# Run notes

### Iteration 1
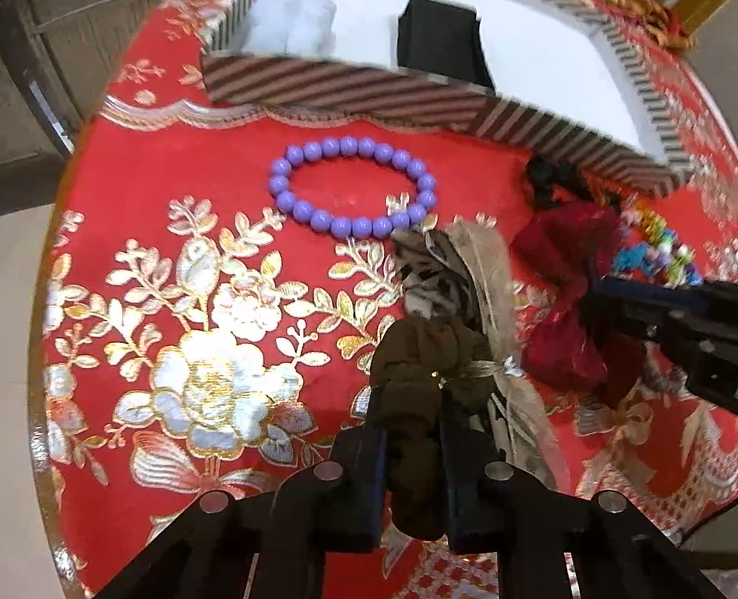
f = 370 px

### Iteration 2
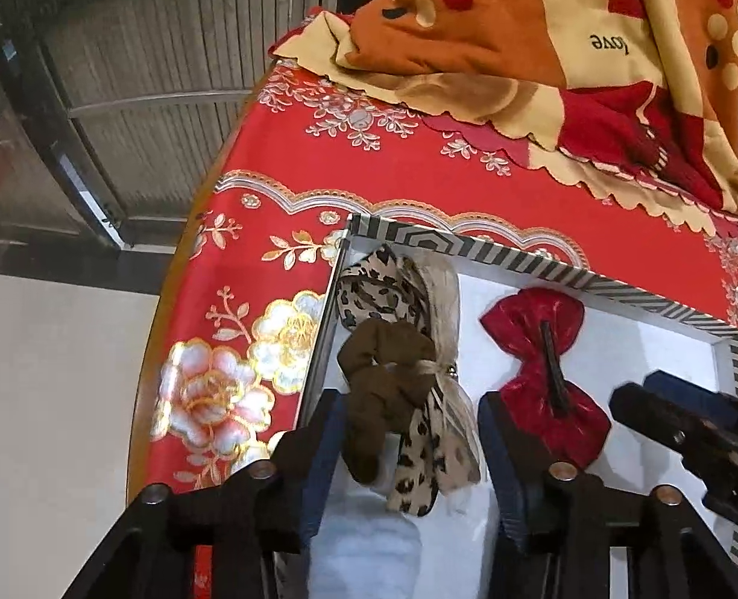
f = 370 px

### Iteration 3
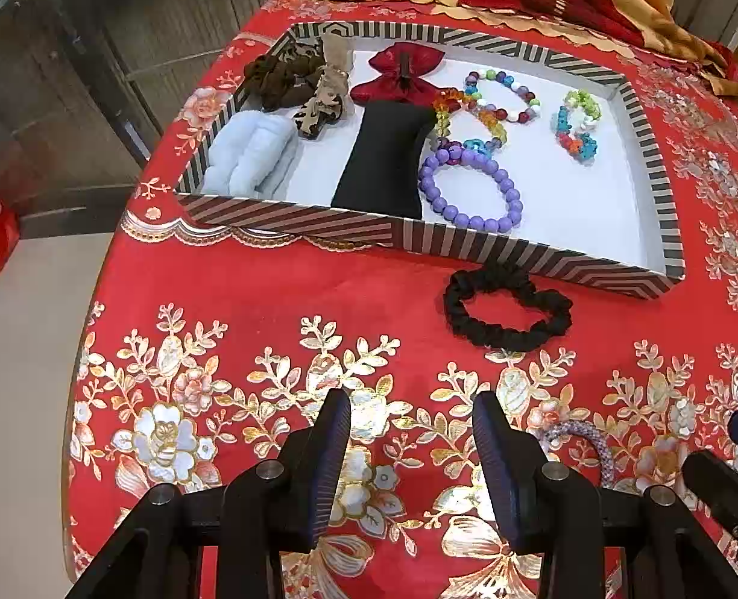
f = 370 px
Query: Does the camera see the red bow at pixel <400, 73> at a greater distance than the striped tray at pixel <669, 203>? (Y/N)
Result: Y
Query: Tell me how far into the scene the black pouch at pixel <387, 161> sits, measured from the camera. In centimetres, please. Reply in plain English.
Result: It's roughly 21.4 cm from the lens.
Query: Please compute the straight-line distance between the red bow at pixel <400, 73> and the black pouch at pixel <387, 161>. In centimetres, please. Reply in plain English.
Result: Somewhere around 11.6 cm.
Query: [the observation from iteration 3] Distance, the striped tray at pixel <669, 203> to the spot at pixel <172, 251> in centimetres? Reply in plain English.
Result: It comes to 35.0 cm.
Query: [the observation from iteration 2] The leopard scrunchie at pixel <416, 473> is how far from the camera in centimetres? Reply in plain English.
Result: Maybe 15.8 cm.
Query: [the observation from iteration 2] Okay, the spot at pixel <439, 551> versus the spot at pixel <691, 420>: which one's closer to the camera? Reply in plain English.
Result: The spot at pixel <691, 420> is nearer the lens.
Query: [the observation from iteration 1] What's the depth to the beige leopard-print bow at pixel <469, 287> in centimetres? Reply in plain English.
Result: I'd say 12.3 cm.
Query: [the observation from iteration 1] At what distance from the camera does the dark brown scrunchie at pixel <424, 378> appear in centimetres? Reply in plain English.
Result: 11.7 cm, roughly.
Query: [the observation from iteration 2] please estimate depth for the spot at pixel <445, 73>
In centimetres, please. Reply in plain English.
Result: Roughly 28.5 cm from the viewpoint.
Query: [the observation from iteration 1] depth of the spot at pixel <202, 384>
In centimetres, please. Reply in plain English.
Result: Its depth is about 13.8 cm.
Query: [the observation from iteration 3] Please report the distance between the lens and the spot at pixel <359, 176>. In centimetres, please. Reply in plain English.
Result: Roughly 21.4 cm from the viewpoint.
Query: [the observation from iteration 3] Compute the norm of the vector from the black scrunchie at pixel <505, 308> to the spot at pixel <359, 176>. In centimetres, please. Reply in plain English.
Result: They're about 11.6 cm apart.
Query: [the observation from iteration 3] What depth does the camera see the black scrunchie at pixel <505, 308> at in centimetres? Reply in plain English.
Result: I'd say 20.5 cm.
